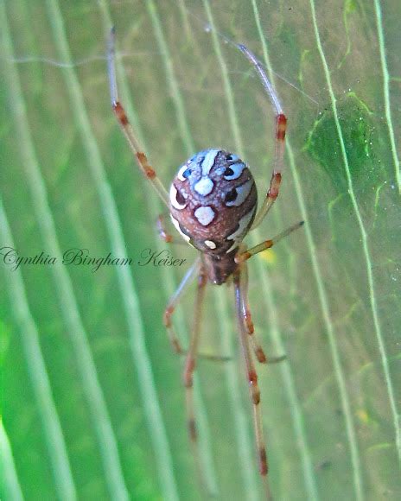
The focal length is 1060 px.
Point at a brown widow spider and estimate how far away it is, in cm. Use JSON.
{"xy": [214, 232], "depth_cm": 6.5}
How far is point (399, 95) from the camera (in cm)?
5.5
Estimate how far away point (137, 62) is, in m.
0.07
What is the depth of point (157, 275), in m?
0.08
